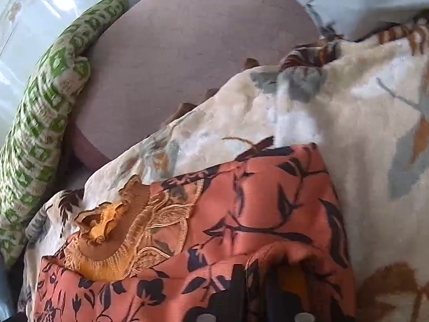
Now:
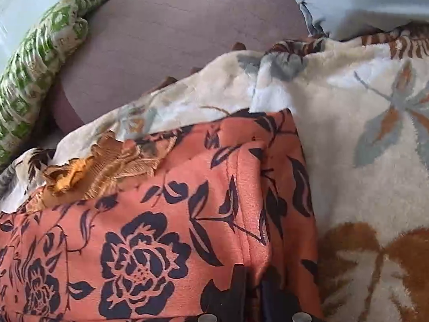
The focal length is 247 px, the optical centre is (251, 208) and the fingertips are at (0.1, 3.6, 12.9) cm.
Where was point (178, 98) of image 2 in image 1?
[198, 128]
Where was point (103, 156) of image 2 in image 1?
[133, 203]
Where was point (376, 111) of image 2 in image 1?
[406, 125]
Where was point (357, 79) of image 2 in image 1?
[381, 86]
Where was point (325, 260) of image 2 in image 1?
[365, 307]
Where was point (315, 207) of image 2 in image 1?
[352, 253]
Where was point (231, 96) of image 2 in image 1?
[252, 122]
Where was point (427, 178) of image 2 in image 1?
out of view
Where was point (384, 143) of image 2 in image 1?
[419, 166]
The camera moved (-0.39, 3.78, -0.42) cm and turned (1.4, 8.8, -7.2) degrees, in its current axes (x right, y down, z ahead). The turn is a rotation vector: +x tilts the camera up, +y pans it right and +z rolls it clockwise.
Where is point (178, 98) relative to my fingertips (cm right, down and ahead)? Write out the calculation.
Match in image 1: (198, 128)
Lens distortion: too large to triangulate
Estimated depth ≈ 28.0 cm
Right of the camera ≈ -9.2 cm
Down from the camera ≈ -13.8 cm
Offset = (right, down, depth) − fingertips = (-9.2, -13.8, 28.0) − (0.1, 3.6, 12.9) = (-9.3, -17.4, 15.1) cm
Would closing now pinch that exact spot? no
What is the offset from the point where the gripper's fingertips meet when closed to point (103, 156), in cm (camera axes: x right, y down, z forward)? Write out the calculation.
Match in image 1: (133, 203)
Lens distortion: too large to triangulate
Estimated depth ≈ 22.7 cm
Right of the camera ≈ -15.8 cm
Down from the camera ≈ -5.6 cm
Offset = (right, down, depth) − fingertips = (-15.8, -5.6, 22.7) − (0.1, 3.6, 12.9) = (-15.9, -9.2, 9.8) cm
Would closing now pinch that exact spot? no
